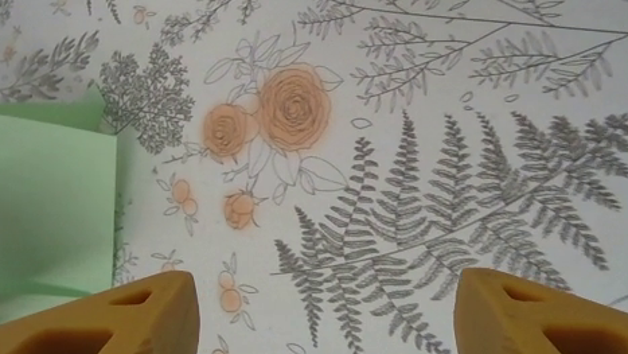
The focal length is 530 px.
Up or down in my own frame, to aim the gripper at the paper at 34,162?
down
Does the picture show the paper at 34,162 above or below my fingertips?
above
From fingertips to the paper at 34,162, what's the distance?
approx. 0.250 meters
